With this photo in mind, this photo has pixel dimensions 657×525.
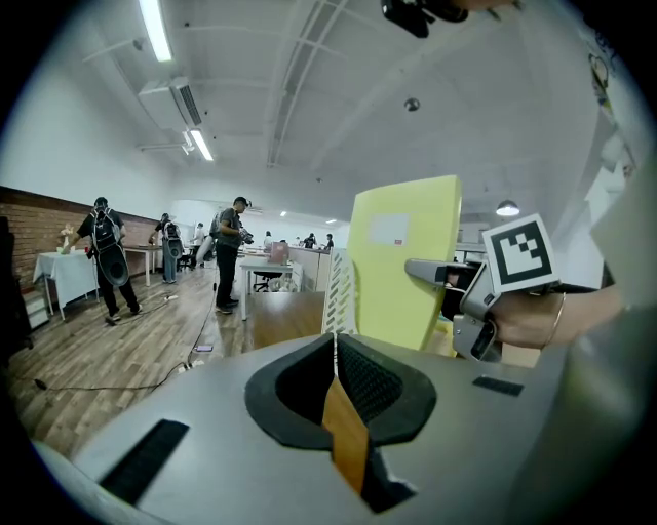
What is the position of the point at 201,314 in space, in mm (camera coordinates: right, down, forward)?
(-1808, 750, 1747)

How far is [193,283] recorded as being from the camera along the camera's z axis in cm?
283.5

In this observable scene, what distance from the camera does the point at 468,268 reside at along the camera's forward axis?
0.464 ft

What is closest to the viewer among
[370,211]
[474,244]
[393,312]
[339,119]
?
[393,312]

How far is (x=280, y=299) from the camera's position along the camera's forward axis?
83.7cm

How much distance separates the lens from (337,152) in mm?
3569

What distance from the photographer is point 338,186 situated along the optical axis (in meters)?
4.961

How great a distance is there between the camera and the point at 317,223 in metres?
5.633

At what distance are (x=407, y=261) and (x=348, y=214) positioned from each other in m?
5.448

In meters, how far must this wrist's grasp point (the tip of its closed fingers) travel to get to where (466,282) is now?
0.158

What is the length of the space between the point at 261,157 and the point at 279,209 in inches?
64.72

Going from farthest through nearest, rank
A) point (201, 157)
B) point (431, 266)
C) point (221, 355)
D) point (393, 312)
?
1. point (201, 157)
2. point (221, 355)
3. point (393, 312)
4. point (431, 266)

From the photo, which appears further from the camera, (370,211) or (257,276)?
(257,276)

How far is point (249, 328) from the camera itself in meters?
1.705

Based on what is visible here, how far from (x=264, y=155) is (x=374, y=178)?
3.488 m

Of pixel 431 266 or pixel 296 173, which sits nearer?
pixel 431 266

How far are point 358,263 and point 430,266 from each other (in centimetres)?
17.5

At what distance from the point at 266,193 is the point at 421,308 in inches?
202.22

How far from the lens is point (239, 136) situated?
268.0cm

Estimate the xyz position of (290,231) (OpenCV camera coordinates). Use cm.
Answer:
(-145.0, -107.0, 539.1)

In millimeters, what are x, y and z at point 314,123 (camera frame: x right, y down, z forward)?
(-327, -2836, 2563)

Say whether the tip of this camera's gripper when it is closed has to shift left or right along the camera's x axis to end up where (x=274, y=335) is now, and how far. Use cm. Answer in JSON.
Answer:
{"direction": "left", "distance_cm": 20.2}

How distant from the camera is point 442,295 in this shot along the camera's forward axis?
200 mm

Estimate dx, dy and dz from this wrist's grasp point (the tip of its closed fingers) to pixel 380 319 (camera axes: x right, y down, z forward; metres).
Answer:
(0.085, 0.056, 0.161)

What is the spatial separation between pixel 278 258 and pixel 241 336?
3.732 ft

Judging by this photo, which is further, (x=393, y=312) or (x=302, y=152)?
(x=302, y=152)

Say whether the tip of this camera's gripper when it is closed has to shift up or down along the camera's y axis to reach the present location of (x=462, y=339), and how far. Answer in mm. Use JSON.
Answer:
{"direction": "down", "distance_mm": 38}
